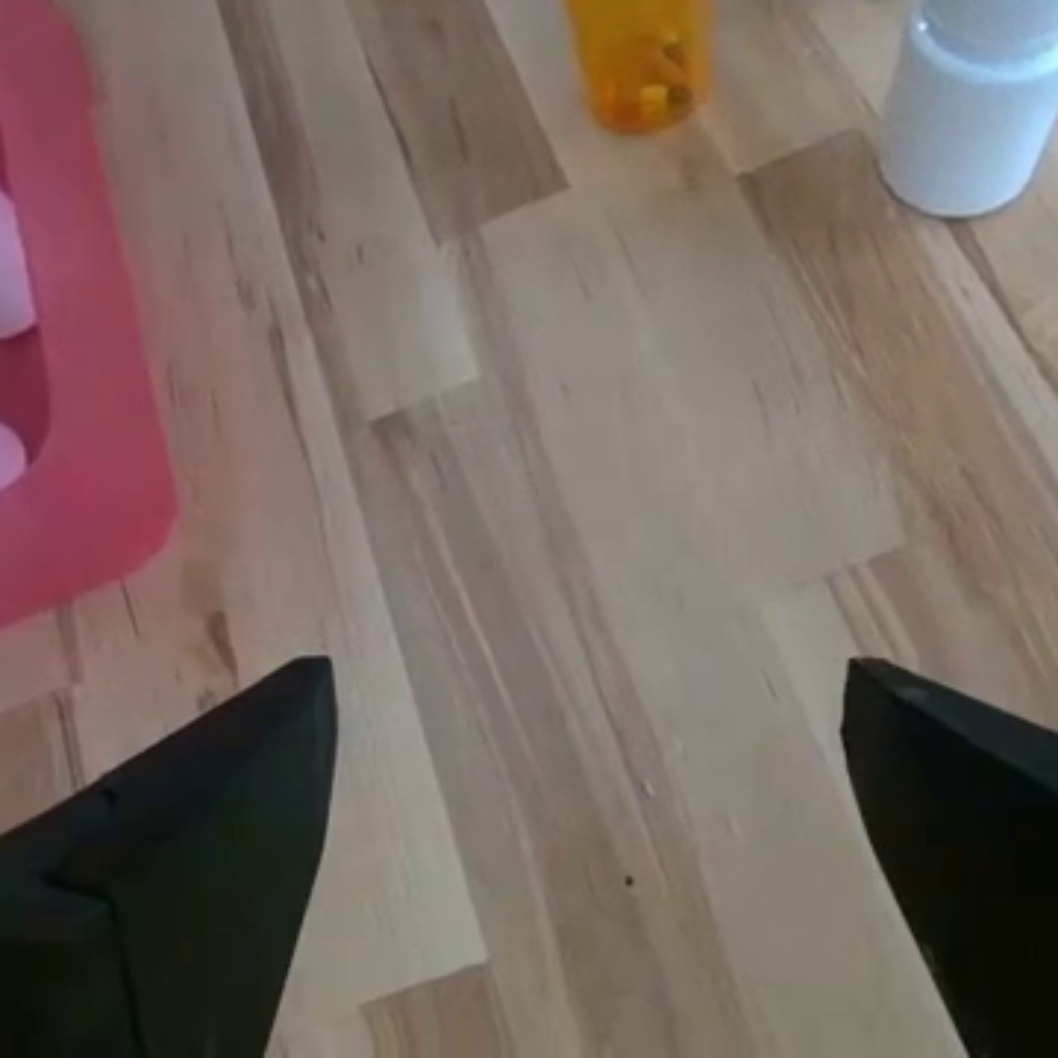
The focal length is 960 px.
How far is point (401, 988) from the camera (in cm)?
21.7
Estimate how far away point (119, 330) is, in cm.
27.8
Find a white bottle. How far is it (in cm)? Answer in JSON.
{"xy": [988, 63], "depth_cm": 20.9}
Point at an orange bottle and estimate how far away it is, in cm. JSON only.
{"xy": [630, 89], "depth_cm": 27.1}
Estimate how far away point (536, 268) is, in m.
0.276
